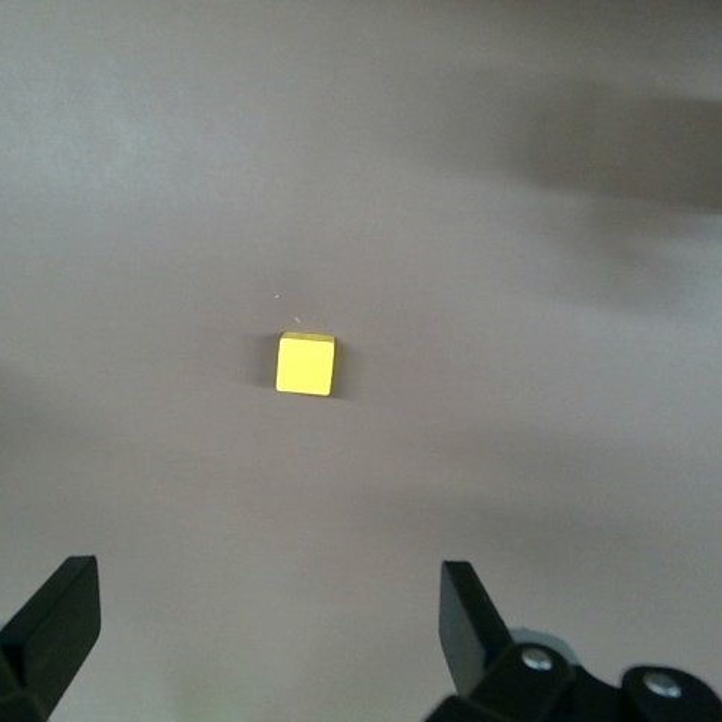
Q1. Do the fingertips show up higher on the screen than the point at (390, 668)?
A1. Yes.

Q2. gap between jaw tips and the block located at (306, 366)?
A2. The Euclidean distance from the gripper fingertips to the block located at (306, 366) is 369 mm.

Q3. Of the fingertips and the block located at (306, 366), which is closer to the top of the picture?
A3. The block located at (306, 366) is closer to the top edge than the fingertips.

